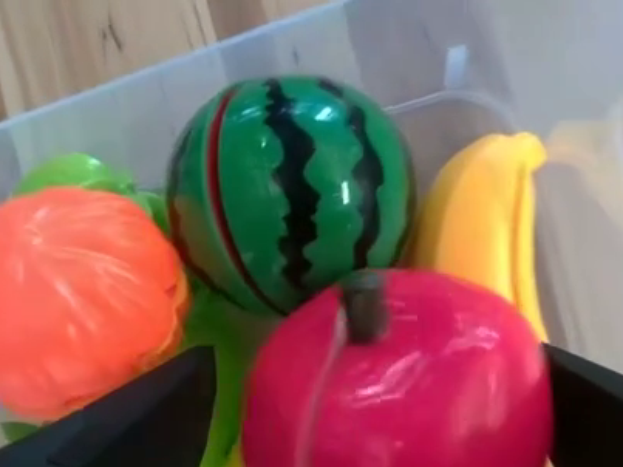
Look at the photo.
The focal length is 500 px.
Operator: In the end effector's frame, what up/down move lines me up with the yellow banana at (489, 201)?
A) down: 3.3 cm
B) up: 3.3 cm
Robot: B
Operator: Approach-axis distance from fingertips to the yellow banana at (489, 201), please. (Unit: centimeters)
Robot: 1.2 cm
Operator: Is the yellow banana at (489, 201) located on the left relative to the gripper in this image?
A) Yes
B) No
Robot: B
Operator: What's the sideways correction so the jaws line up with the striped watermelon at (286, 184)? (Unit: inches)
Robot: left: 0.7 in
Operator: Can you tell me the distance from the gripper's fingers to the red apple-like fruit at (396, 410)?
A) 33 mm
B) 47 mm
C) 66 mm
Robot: A
